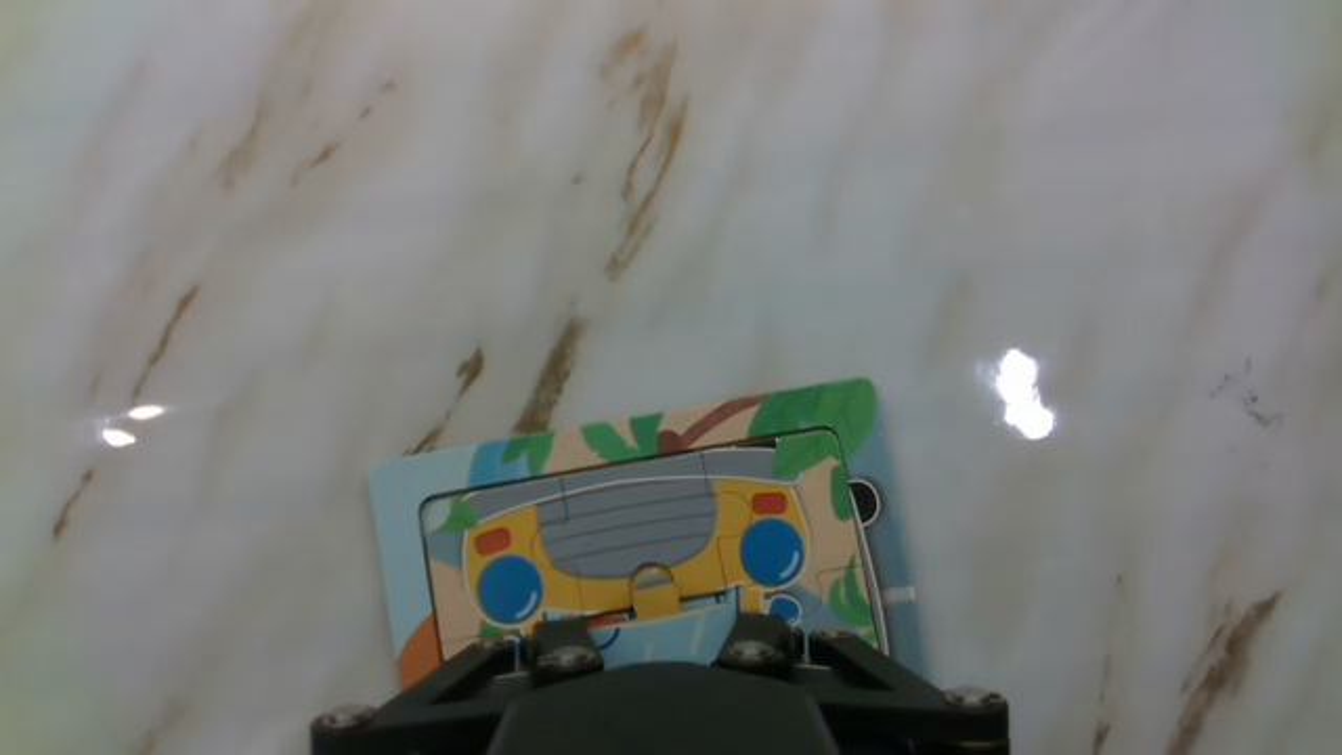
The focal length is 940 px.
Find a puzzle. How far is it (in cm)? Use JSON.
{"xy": [655, 523], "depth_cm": 26.9}
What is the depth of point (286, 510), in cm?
27.1
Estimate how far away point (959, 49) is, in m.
0.28
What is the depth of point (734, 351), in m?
0.28
